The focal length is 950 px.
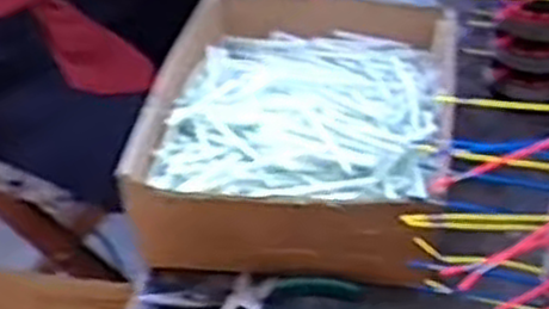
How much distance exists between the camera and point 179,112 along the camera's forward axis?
0.79 meters

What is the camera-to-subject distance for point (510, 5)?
0.88 meters

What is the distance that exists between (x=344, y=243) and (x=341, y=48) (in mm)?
273

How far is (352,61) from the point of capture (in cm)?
89.2

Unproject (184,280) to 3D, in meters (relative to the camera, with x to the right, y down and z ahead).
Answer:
(-0.068, 0.095, 0.716)

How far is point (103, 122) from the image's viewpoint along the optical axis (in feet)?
3.66

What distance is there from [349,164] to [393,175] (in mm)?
36

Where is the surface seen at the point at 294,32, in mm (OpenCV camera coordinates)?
(20, -121, 951)

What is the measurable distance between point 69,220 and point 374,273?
0.68m

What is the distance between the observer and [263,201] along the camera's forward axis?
0.68 meters

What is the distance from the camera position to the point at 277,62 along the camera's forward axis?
87.9 cm

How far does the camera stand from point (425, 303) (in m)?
0.68

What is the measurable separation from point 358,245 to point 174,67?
237 mm

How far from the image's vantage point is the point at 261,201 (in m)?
0.68

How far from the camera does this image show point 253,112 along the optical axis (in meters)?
0.77

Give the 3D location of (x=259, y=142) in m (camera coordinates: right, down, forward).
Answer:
(-0.011, -0.009, 0.739)

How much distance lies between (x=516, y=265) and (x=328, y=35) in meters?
0.38

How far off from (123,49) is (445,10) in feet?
1.27
